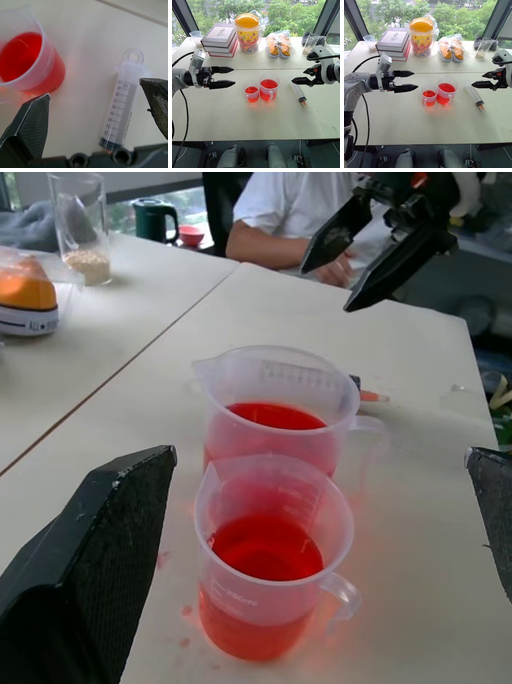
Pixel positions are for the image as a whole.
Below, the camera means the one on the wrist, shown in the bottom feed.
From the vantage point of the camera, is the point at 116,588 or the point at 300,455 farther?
the point at 300,455

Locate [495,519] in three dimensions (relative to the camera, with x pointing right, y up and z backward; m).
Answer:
(0.049, -0.019, -0.082)

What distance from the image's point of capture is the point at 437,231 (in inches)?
10.55

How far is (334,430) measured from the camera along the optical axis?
0.232 meters

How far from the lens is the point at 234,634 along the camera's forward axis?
0.695 feet

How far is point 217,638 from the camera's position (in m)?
0.223

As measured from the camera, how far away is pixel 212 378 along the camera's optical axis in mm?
273

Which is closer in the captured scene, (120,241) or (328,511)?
(328,511)

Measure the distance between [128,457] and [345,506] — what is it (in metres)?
0.146

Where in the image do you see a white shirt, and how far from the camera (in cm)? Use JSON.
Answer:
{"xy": [292, 205], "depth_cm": 90.6}

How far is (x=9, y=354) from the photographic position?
1.365 feet

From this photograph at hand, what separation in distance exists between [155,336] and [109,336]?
0.050 meters

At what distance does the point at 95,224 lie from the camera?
54.1 cm

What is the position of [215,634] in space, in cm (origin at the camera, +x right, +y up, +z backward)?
(-2.1, -10.9, -22.1)

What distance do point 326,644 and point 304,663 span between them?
0.017 meters

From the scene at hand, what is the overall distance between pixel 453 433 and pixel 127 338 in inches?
14.28

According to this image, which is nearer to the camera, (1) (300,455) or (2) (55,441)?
(1) (300,455)

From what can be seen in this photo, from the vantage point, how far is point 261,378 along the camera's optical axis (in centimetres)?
29.6
